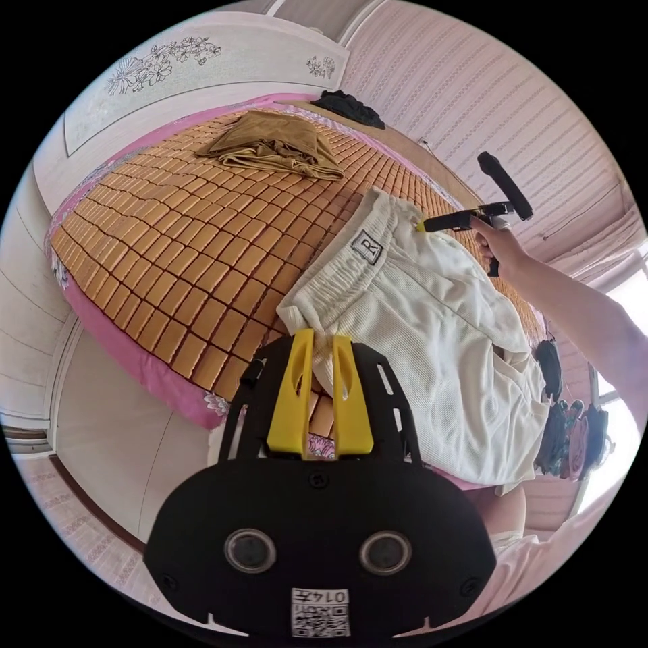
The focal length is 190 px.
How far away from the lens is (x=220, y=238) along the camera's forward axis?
7.55 inches

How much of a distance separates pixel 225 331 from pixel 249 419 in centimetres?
12.8

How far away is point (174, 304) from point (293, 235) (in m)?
0.163

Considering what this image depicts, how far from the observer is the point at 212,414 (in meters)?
0.152

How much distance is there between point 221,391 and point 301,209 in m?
0.258

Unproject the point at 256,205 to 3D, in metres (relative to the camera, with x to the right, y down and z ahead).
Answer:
(-0.099, -0.174, 0.223)

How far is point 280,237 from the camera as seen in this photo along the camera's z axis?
22.3cm

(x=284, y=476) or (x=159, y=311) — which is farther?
(x=159, y=311)

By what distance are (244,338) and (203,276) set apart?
0.083 m

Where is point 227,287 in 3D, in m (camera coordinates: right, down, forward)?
(-0.104, -0.045, 0.181)

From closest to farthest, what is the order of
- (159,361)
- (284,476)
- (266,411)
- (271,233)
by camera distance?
(284,476) < (266,411) < (159,361) < (271,233)

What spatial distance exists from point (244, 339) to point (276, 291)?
61mm

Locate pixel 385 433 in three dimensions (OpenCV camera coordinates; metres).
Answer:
(0.022, 0.039, 0.064)

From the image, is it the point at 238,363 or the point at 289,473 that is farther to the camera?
the point at 238,363

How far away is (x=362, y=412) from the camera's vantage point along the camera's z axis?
7.2 cm

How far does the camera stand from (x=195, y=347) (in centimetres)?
15.4

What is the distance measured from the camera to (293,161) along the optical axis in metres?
0.251

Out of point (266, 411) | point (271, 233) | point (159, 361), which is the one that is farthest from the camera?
point (271, 233)

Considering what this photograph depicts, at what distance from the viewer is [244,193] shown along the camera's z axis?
8.77 inches

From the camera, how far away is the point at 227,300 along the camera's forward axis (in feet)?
0.582

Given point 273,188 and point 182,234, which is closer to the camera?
point 182,234

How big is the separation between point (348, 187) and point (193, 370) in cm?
39.4

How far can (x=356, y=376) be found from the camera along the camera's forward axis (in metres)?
0.088
